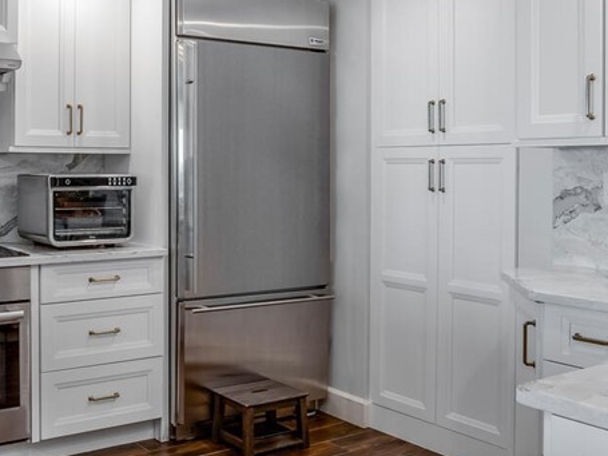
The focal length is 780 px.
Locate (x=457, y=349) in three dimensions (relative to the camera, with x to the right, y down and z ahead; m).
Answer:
(0.66, 0.53, 3.76)

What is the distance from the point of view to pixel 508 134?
3520mm

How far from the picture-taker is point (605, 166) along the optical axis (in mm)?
3192

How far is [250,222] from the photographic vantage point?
3.89 m

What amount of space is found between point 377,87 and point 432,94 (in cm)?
35

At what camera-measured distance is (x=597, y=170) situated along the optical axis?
3.21 meters

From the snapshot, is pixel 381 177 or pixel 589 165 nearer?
pixel 589 165

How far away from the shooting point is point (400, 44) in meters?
3.95

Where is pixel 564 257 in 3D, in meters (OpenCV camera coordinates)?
(0.98, 0.10, 3.33)

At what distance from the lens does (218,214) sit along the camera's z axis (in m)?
3.76

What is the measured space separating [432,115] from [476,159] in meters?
0.32

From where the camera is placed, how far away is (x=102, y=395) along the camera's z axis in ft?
11.6

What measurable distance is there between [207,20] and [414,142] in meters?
1.15

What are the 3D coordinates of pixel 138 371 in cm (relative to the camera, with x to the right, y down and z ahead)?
(-78, 67, 367)

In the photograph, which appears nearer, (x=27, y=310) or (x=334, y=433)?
(x=27, y=310)

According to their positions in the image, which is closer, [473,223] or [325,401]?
[473,223]

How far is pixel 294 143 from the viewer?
4030 millimetres

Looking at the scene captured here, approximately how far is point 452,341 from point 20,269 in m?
1.96

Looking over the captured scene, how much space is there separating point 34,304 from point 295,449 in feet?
4.54

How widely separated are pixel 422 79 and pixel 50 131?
70.8 inches

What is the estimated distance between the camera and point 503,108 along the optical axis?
353 centimetres
